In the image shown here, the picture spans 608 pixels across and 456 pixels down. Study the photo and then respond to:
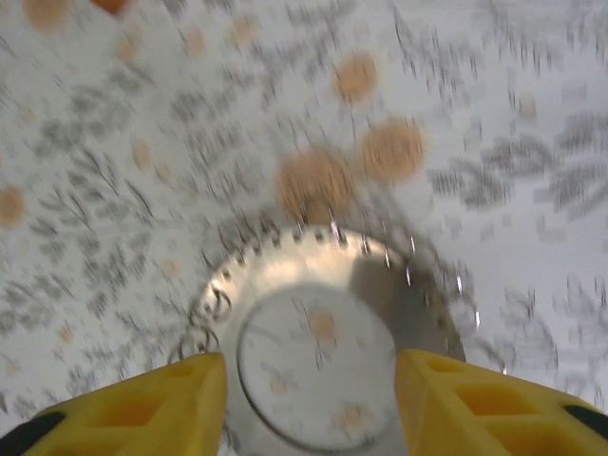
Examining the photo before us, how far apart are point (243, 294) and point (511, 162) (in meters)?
0.14

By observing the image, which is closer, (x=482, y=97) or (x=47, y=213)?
(x=482, y=97)

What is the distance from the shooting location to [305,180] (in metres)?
0.18

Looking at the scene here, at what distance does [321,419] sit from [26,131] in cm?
26.0

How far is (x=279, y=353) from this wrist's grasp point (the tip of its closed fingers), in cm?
10.3

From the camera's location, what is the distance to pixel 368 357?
17.6cm

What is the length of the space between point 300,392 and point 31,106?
9.79 inches

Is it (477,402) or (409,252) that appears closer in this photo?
(477,402)

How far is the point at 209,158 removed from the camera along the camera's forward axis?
0.20 meters

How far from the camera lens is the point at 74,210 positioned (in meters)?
0.23

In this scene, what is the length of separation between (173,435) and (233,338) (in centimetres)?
14.3

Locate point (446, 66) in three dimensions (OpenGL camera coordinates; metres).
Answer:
(0.060, 0.069, -0.159)

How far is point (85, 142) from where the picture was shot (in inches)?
8.99

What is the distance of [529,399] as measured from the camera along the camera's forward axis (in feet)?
0.21

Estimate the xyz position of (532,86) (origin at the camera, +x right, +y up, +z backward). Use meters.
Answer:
(0.091, 0.057, -0.149)

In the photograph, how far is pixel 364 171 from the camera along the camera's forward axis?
0.17m

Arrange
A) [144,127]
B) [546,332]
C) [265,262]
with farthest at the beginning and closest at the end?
[144,127], [265,262], [546,332]

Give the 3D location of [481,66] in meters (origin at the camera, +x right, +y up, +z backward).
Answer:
(0.073, 0.068, -0.155)

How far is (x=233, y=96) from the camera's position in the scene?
193 mm

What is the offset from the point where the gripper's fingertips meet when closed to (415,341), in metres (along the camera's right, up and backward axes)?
(0.048, -0.015, -0.073)

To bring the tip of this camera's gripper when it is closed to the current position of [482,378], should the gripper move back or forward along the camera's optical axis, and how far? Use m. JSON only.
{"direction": "back", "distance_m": 0.021}

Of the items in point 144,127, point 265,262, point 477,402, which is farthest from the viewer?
point 144,127

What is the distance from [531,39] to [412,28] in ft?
0.16

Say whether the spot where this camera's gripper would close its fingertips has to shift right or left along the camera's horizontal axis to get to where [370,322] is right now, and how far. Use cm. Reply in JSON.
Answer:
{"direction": "right", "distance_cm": 2.9}

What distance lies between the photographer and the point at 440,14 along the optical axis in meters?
0.16

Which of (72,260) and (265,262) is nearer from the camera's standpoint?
(265,262)

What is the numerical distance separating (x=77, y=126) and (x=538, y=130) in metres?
0.25
